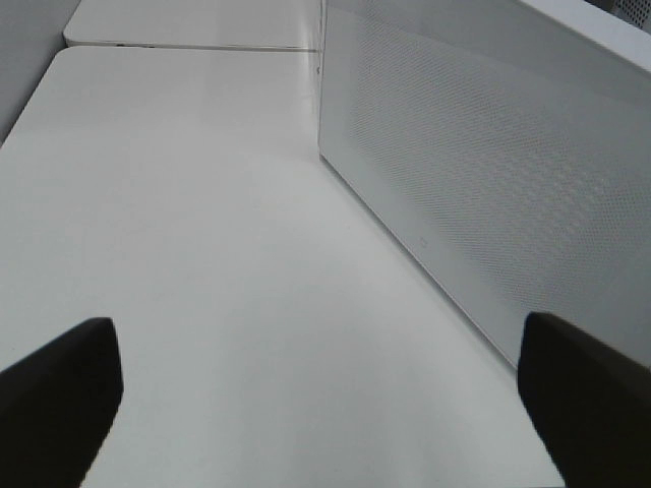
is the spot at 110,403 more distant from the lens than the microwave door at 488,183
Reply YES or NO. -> NO
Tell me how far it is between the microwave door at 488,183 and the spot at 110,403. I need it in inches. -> 10.4 in
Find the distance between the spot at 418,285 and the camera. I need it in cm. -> 42.4 cm
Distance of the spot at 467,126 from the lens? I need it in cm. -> 31.9 cm
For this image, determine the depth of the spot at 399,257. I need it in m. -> 0.443 m
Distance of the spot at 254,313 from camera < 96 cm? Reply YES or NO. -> YES
